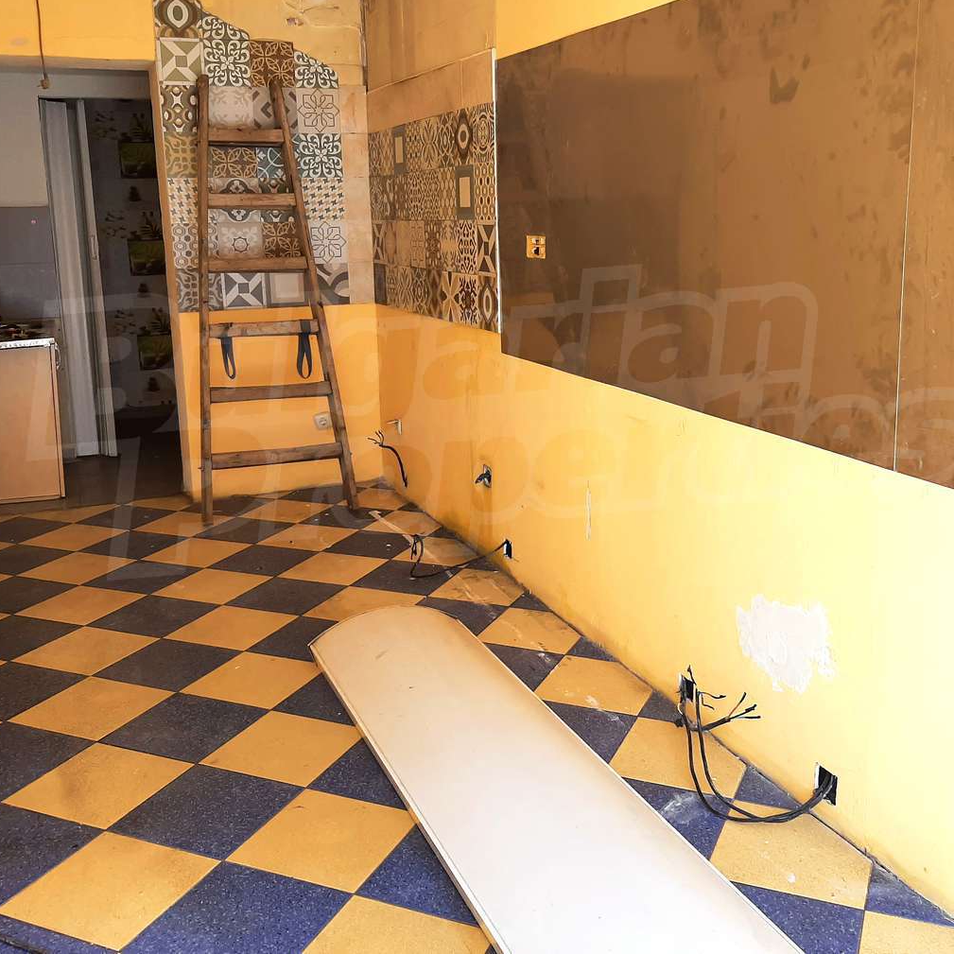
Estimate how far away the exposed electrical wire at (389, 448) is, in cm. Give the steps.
Endpoints: (372, 433), (408, 485)
Real span ~ 28.9 cm
Span in pixels = sqrt((408 - 372)**2 + (485 - 433)**2) = 63 px
Focal length ~ 1070 px
Distance = focal length * real span / span in pixels = 1070 * 28.9 / 63 = 490.8 cm
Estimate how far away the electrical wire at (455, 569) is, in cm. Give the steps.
Endpoints: (411, 553), (513, 556)
Real span ~ 37.2 cm
Span in pixels = sqrt((513 - 411)**2 + (556 - 553)**2) = 102 px
Distance = focal length * real span / span in pixels = 1070 * 37.2 / 102 = 390.2 cm
